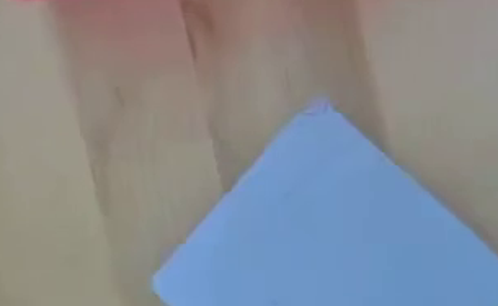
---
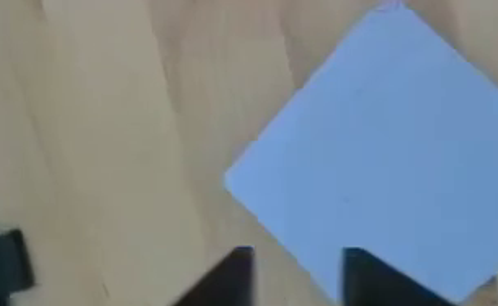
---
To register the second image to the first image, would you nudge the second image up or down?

Down.

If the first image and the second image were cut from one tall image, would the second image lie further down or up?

Down.

